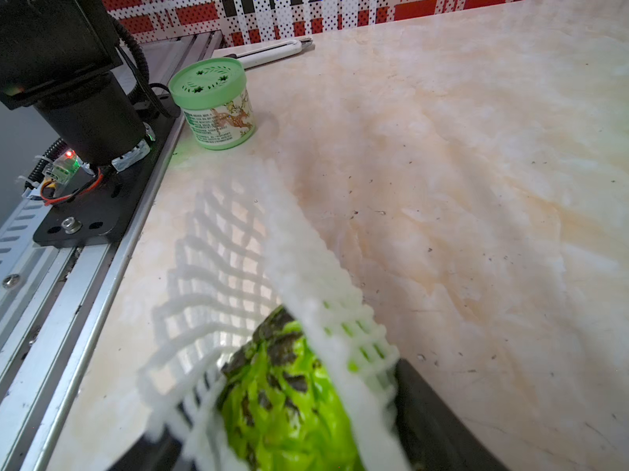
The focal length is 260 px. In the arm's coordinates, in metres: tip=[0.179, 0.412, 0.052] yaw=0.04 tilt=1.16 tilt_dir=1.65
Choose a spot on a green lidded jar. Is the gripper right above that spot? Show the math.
Green lidded jar: at (212, 108)
Going straight down, the gripper lands at: (300, 382)
Offset right in the picture ≈ -0.077 m
Offset up in the picture ≈ 0.198 m
Picture right, in the arm's axes = (cos(yaw), sin(yaw)) = (cos(0.04), sin(0.04)) = (0.999, 0.040)
Picture up, in the arm's axes = (-sin(yaw), cos(yaw)) = (-0.040, 0.999)
Move = offset right × picture right + offset up × picture up = -0.077 × (0.999, 0.040) + 0.198 × (-0.040, 0.999) = (-0.085, 0.195) m
Target = tip + move = (0.179, 0.412) + (-0.085, 0.195) = (0.094, 0.607) m
Distance to move = √((-0.085)² + 0.195²) = 0.213 m
Lined up (within 0.02 m)? 0.213 ≥ 0.02, so no
